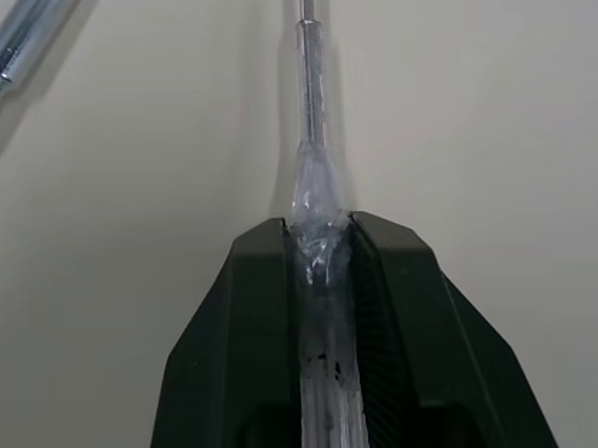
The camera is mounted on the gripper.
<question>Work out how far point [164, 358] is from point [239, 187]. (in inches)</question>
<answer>1.3</answer>
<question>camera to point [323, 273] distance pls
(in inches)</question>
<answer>3.6</answer>
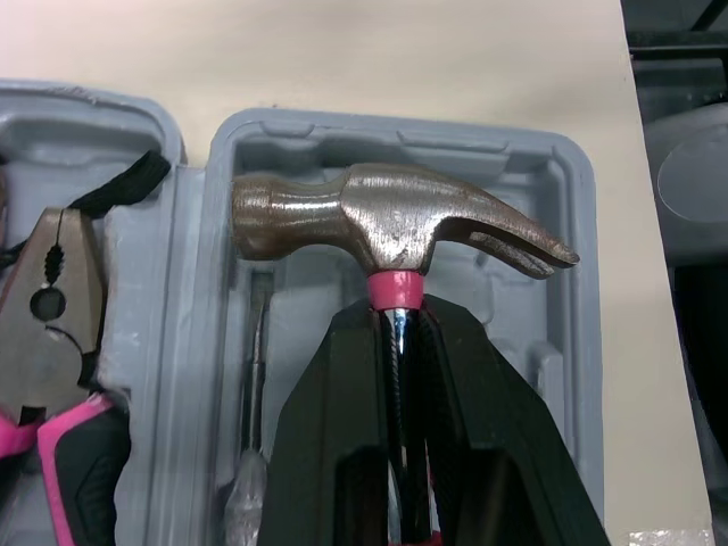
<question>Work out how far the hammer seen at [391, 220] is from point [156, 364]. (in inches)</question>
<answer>3.3</answer>
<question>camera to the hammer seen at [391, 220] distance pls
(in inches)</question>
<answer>3.7</answer>
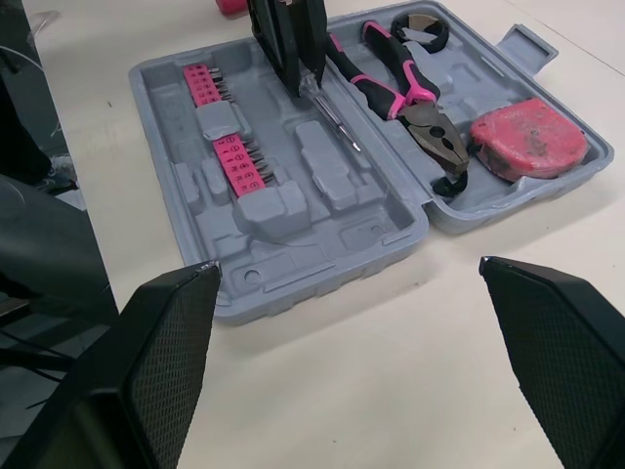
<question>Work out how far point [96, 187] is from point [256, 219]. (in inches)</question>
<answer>4.3</answer>
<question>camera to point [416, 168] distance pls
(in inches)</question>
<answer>8.7</answer>
